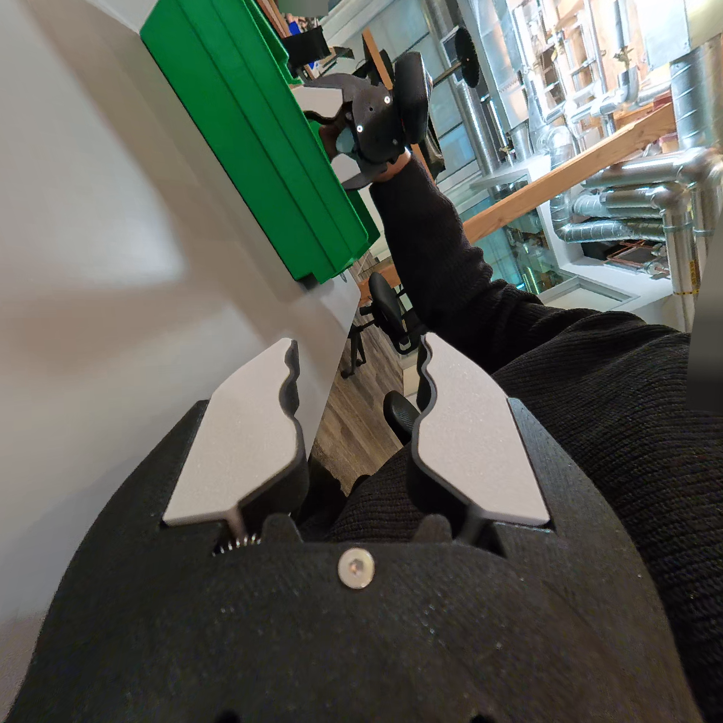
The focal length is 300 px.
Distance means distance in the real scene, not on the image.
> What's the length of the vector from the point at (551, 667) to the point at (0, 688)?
about 5.0 inches
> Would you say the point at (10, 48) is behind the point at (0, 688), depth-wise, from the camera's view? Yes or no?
yes
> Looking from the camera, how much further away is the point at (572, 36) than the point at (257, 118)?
about 114.4 inches
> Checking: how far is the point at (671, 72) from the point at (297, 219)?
about 117.1 inches
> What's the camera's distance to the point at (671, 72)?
about 73.3 inches
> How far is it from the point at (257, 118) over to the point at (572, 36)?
about 192.9 inches
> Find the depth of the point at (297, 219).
about 13.0 inches
